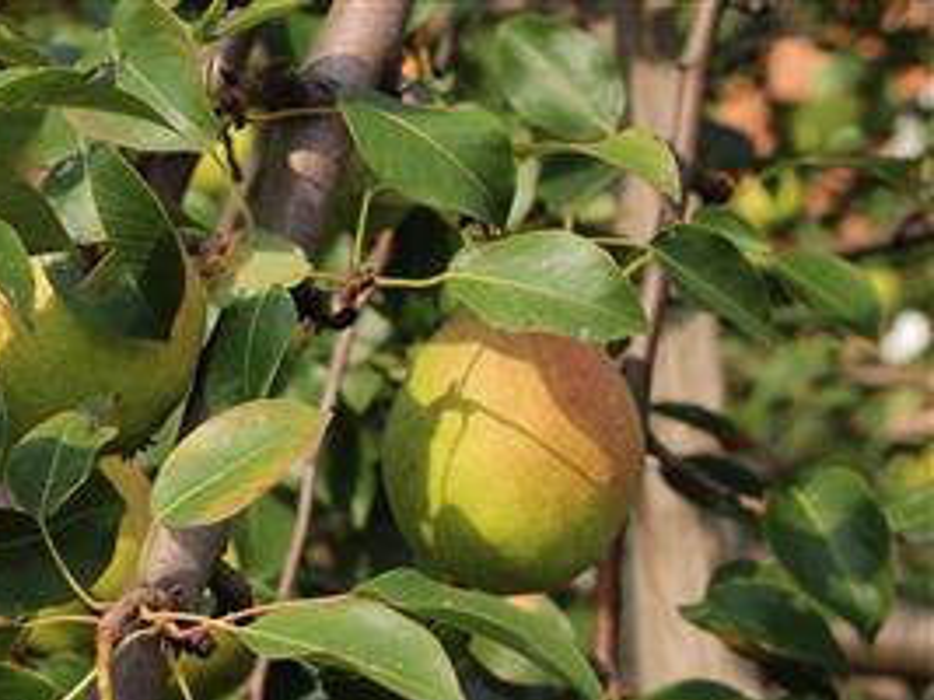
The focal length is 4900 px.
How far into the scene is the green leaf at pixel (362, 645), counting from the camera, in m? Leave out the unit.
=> 1.38
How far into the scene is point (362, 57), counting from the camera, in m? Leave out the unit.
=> 1.60
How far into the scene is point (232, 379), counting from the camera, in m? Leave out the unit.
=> 1.48
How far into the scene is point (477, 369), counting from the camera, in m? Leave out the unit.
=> 1.53
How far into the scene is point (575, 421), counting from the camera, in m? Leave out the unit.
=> 1.52
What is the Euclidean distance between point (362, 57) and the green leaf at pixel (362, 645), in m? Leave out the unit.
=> 0.30
